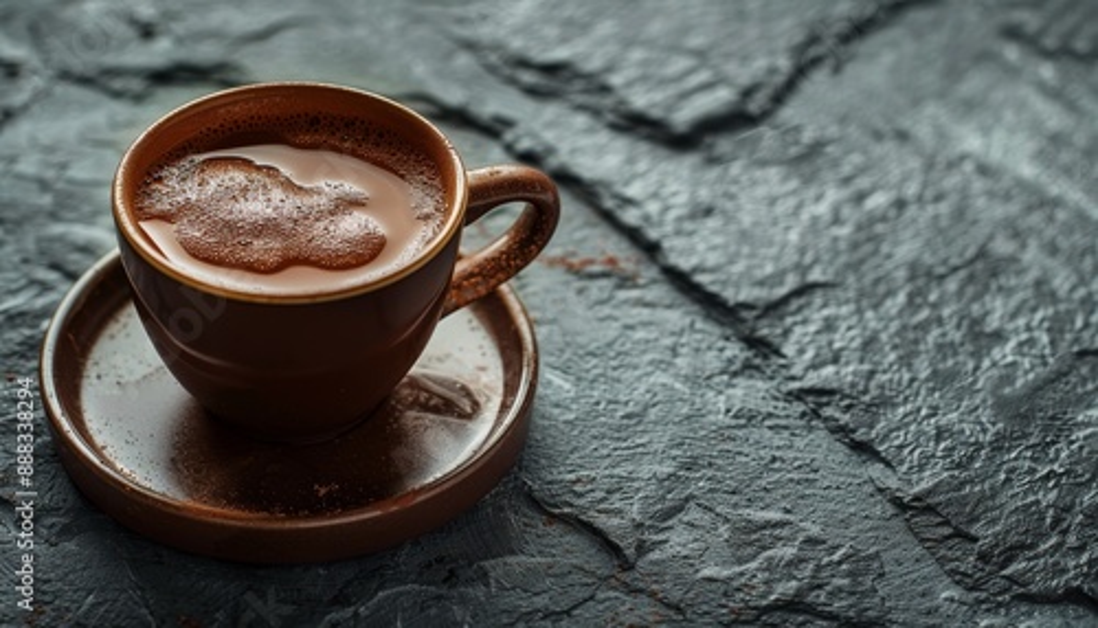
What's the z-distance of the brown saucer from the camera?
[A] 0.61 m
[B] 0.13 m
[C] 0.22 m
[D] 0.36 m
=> A
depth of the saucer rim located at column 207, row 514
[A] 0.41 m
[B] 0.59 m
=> B
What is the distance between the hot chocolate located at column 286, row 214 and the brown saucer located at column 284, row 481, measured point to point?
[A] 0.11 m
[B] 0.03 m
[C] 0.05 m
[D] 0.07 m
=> D
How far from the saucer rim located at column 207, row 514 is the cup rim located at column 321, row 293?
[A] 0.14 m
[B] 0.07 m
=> B
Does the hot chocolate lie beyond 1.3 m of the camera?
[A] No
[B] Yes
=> A
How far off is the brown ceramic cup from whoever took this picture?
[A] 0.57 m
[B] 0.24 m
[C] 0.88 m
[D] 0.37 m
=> A
